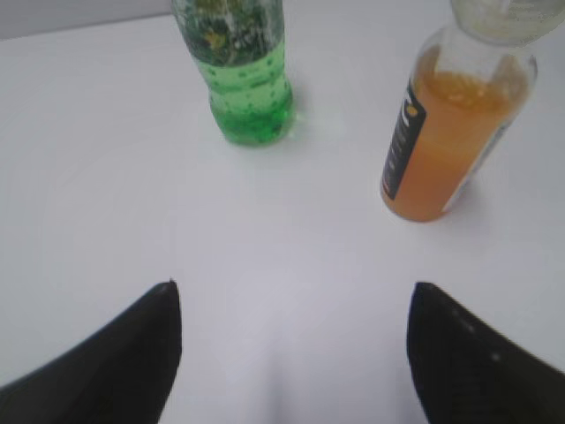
For the surface at (x=383, y=330) versus the surface at (x=251, y=147), closer to the camera is the surface at (x=383, y=330).
In camera coordinates, the surface at (x=395, y=249) has a depth of 10.8 inches.
The z-distance from the camera to the surface at (x=28, y=207) is 11.9 inches.
The estimated depth of the surface at (x=369, y=220) from the camera is 11.2 inches.
The distance from the camera to the surface at (x=484, y=215) is 11.0 inches.
Looking through the camera, the surface at (x=501, y=275) is about 10.3 inches away.
